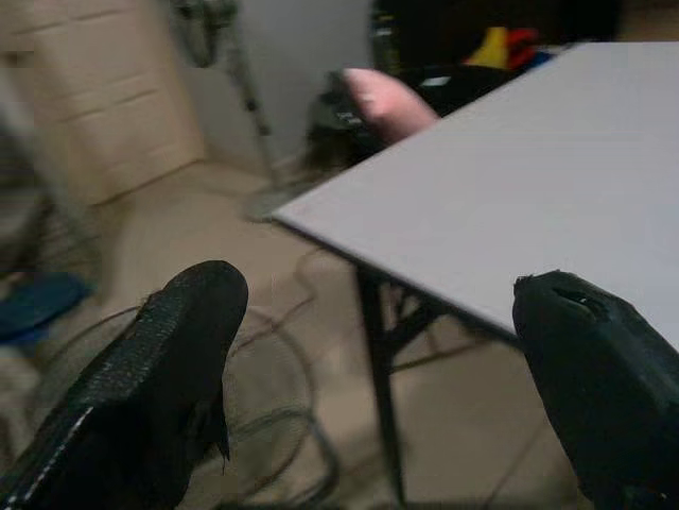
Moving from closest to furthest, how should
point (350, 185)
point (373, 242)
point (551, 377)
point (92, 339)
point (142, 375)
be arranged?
point (142, 375)
point (551, 377)
point (373, 242)
point (350, 185)
point (92, 339)

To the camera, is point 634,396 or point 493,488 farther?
point 493,488

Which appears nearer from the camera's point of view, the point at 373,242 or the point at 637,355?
the point at 637,355

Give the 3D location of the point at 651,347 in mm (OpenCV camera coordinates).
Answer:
(47, 13, 65)

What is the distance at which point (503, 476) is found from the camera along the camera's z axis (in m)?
0.824

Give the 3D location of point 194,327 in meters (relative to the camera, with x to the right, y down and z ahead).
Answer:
(-0.025, 0.012, 0.073)

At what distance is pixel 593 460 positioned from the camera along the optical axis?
72mm

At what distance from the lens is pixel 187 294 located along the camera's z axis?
0.077 meters

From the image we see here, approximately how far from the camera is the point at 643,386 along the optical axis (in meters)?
0.061

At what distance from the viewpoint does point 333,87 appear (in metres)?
0.872

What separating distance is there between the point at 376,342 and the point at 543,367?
0.458m

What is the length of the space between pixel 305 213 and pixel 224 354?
1.079 ft

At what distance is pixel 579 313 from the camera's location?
0.246ft

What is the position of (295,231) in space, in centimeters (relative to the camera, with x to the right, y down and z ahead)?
(-4.1, -2.5, 39.3)

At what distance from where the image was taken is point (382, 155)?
48.6 centimetres

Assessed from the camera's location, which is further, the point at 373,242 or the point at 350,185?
the point at 350,185

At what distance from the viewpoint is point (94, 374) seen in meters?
0.061

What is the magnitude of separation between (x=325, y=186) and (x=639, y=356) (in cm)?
39.8

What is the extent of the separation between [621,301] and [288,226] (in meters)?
0.342

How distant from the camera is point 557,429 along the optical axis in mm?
82

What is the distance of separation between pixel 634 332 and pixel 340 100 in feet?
2.679

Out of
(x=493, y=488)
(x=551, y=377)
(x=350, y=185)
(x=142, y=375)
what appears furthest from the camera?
(x=493, y=488)

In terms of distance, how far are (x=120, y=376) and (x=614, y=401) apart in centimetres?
7.4
